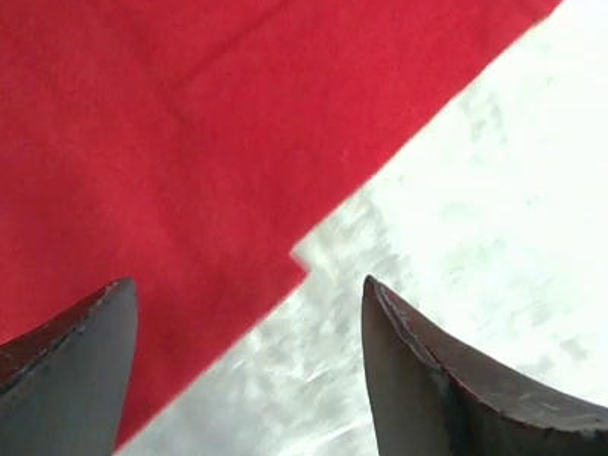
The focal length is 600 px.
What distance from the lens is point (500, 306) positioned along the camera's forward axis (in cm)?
31.0

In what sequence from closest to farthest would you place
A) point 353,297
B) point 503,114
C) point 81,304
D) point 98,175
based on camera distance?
1. point 81,304
2. point 98,175
3. point 353,297
4. point 503,114

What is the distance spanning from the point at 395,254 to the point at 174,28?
135 millimetres

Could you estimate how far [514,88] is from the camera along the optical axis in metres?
0.284

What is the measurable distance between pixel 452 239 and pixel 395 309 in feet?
0.547

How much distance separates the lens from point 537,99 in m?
0.294

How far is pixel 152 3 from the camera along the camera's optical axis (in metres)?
0.183

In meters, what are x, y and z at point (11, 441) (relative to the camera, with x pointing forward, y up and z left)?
(0.076, -0.028, 0.039)

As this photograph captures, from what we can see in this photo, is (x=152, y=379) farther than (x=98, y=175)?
Yes

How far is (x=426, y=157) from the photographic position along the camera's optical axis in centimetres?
26.3

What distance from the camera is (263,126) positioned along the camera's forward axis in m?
0.213

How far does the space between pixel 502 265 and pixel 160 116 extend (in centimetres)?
19.2

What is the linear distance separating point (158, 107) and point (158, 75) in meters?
0.010

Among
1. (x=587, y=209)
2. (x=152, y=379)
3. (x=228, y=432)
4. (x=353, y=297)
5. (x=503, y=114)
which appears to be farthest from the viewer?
(x=587, y=209)

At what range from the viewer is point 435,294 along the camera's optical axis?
28.3 centimetres

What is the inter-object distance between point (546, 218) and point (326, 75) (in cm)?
15.8

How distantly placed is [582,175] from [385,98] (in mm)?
146

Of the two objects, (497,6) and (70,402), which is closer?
(70,402)

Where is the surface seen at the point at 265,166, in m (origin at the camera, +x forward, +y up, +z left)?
(0.216, 0.022, 0.014)

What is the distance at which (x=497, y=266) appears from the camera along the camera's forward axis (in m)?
0.303

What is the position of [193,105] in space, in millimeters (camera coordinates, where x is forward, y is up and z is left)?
(197, 41, 37)

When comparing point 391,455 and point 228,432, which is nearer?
point 391,455

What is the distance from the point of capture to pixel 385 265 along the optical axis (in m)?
0.263
